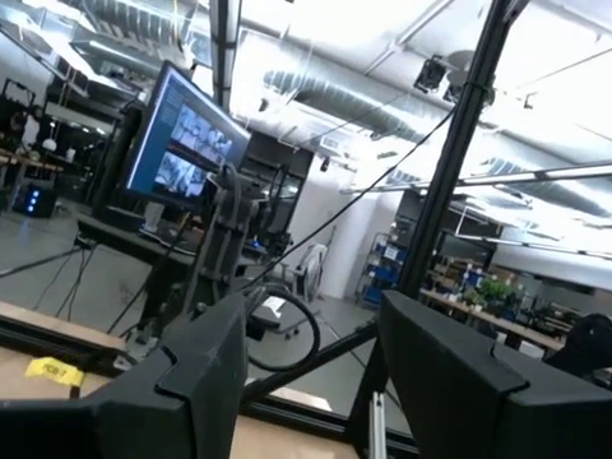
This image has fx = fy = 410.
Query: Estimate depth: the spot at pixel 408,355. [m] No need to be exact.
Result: The spot at pixel 408,355 sits 0.1m from the camera.
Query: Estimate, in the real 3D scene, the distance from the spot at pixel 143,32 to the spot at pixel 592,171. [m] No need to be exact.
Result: The 3D distance between the spot at pixel 143,32 and the spot at pixel 592,171 comes to 4.3m.
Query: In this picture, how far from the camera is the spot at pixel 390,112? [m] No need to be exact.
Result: The spot at pixel 390,112 has a depth from the camera of 4.4m.
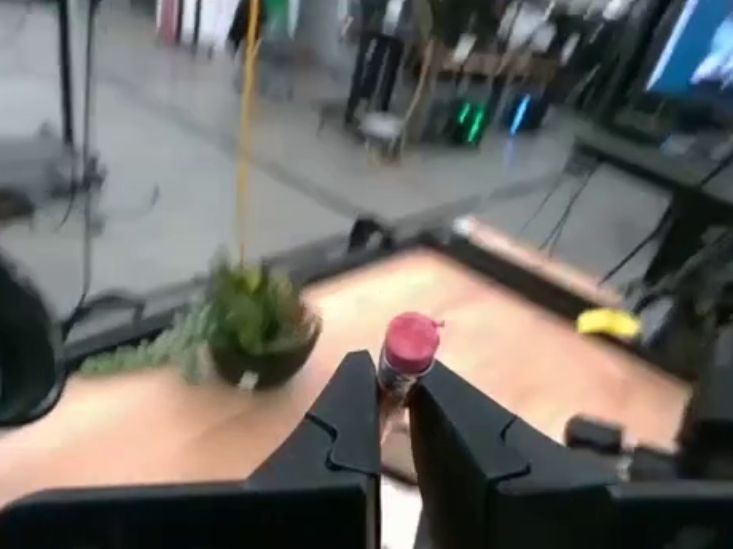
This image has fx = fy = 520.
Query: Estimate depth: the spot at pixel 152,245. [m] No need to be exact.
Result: The spot at pixel 152,245 sits 2.3m from the camera.
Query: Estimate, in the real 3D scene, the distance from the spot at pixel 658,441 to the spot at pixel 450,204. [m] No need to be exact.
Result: The 3D distance between the spot at pixel 658,441 and the spot at pixel 450,204 comes to 3.3m.
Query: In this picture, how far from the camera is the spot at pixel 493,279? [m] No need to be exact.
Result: The spot at pixel 493,279 has a depth from the camera of 0.8m.
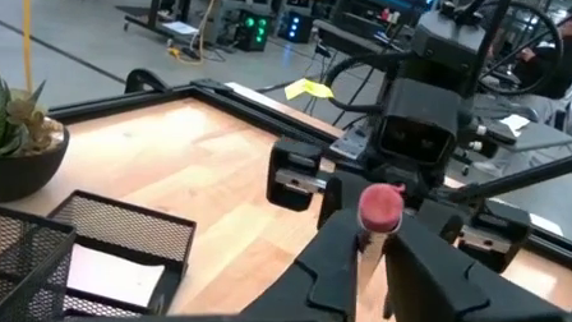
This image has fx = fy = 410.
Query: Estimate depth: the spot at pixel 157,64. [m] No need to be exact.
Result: The spot at pixel 157,64 sits 3.7m from the camera.
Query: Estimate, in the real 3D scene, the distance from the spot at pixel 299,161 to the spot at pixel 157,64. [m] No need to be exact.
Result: The 3D distance between the spot at pixel 299,161 and the spot at pixel 157,64 comes to 3.7m.
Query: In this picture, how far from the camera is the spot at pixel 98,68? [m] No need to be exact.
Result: The spot at pixel 98,68 has a depth from the camera of 3.2m.
